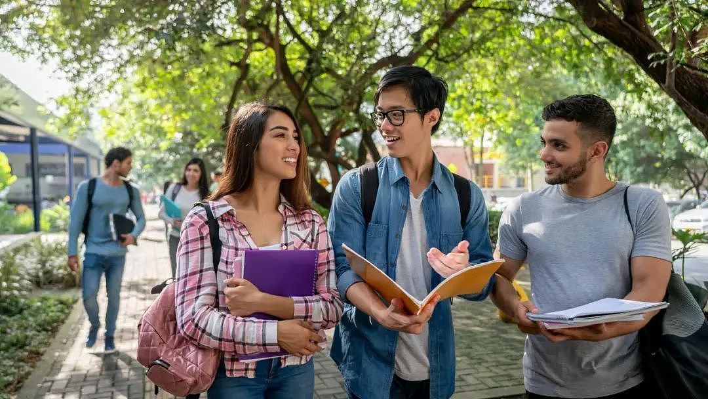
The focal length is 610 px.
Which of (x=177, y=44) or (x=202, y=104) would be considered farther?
(x=202, y=104)

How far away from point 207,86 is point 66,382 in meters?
8.72

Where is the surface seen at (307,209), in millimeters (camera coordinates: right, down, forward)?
(-204, 41, 2652)

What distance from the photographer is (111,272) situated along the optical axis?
251 inches

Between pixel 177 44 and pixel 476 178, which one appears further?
pixel 476 178

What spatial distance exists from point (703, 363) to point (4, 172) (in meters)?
11.7

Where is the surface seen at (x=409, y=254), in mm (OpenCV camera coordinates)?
(229, 229, 2529)

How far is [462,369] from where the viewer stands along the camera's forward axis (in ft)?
20.1

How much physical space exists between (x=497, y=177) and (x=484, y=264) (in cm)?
6611

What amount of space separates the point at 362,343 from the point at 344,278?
0.28 m

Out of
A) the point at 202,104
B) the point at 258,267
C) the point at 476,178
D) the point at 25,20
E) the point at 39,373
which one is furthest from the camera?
the point at 476,178

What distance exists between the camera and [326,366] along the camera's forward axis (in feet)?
20.3

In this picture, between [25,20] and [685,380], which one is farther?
[25,20]

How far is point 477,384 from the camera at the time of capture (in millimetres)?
5645

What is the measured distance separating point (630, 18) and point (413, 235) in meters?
3.41

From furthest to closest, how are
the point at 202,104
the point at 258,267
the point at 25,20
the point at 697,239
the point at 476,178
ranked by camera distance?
the point at 476,178
the point at 202,104
the point at 25,20
the point at 697,239
the point at 258,267

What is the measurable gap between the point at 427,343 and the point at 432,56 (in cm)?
809

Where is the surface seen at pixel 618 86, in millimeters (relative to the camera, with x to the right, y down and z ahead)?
(4240, -1813, 9789)

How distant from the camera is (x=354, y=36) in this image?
933cm

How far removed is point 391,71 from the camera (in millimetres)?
2557

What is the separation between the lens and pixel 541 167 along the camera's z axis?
4697 cm

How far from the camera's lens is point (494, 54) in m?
11.5

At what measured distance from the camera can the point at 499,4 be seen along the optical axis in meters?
9.73
